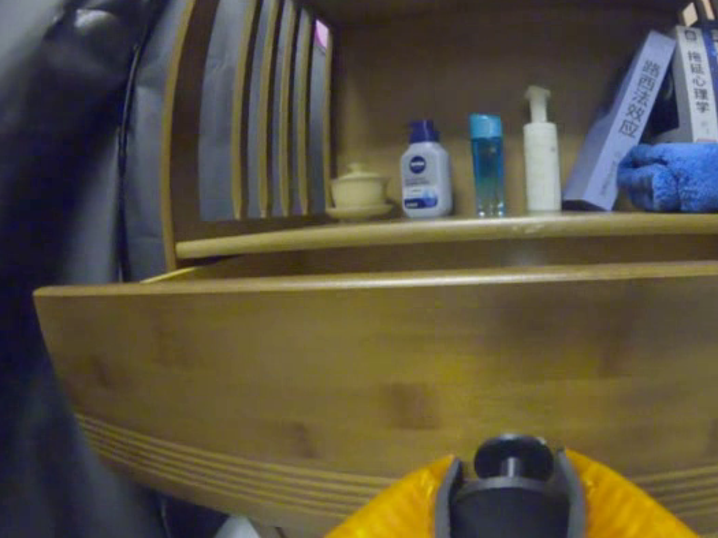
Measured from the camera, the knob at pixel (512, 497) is 0.10 m away.
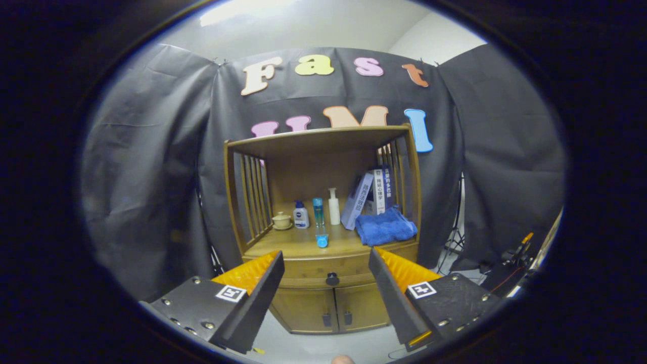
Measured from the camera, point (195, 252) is 0.59 m away.
